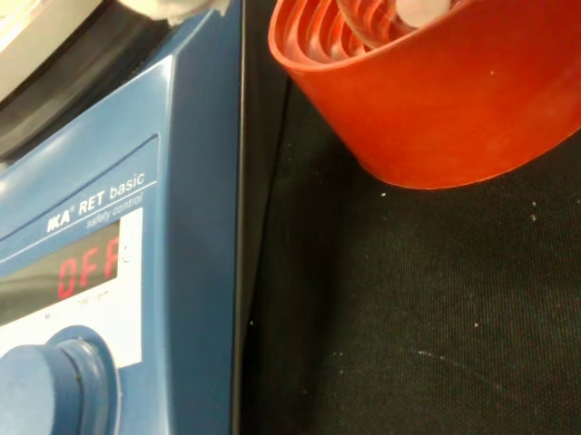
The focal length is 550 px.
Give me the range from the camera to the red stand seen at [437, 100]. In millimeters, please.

132 millimeters

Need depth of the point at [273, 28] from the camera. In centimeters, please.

16.7 centimeters

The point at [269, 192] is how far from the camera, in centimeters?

19.9 centimeters

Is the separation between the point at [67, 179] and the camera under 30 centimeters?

yes

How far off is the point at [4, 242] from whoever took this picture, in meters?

0.181 meters

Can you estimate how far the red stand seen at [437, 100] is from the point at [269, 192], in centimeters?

8.2 centimeters

